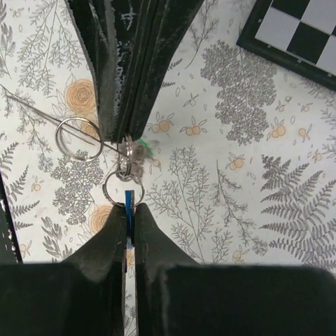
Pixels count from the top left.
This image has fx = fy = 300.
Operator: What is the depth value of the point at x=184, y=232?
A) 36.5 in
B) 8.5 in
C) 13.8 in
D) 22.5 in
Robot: C
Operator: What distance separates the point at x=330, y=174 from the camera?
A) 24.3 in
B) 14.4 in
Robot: B
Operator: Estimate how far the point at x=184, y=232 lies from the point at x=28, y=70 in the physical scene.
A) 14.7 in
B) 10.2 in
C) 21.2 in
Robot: B
